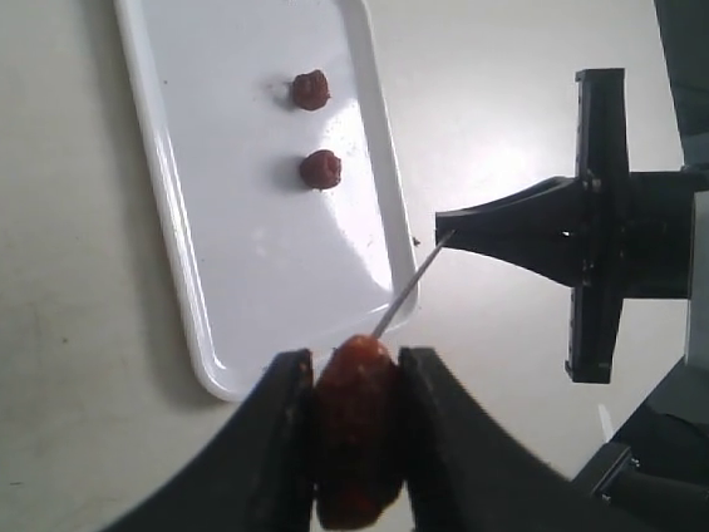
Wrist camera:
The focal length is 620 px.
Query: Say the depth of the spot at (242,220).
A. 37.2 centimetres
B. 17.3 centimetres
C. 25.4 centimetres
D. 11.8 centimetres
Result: A. 37.2 centimetres
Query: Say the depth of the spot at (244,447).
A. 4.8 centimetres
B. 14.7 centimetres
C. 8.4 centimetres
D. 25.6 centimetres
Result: C. 8.4 centimetres
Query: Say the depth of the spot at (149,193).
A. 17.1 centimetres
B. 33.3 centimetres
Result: B. 33.3 centimetres
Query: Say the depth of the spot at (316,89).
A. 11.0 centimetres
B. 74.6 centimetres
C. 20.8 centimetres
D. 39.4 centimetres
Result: D. 39.4 centimetres
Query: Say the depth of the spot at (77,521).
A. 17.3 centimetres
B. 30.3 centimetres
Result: B. 30.3 centimetres
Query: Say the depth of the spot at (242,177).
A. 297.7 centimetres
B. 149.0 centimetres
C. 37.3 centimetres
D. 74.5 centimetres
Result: C. 37.3 centimetres
